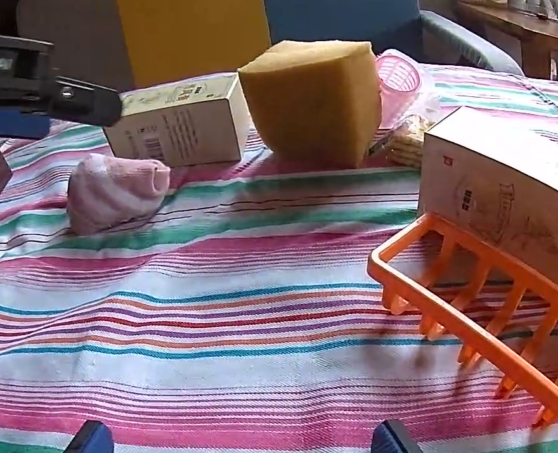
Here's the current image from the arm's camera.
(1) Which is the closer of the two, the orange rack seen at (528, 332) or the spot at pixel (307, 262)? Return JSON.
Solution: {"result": "orange rack seen at (528, 332)"}
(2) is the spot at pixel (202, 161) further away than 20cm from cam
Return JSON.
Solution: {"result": true}
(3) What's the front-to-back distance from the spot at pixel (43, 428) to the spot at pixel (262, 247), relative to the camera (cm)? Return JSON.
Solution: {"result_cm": 7.2}
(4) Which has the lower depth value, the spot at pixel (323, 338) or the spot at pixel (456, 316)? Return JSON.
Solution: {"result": "spot at pixel (456, 316)"}
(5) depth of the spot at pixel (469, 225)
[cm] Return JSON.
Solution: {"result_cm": 17.0}
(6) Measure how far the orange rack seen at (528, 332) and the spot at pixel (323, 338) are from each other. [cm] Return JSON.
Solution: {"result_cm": 8.7}
